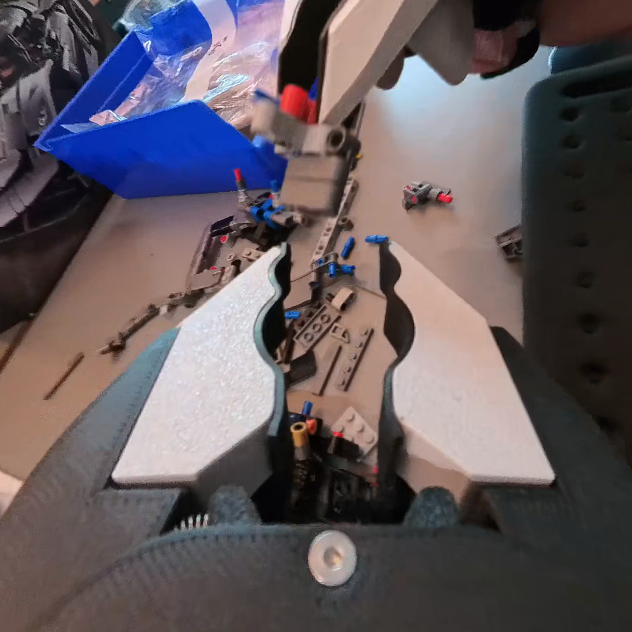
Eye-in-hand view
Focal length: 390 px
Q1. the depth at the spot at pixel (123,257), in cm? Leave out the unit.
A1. 42.7

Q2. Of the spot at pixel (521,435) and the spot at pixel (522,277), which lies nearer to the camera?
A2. spot at pixel (521,435)

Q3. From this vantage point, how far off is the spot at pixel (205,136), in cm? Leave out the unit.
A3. 29.7

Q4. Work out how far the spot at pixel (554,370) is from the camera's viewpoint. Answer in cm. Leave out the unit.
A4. 15.7

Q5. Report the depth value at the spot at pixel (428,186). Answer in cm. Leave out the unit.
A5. 24.8

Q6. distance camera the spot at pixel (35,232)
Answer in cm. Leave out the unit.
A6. 45.6

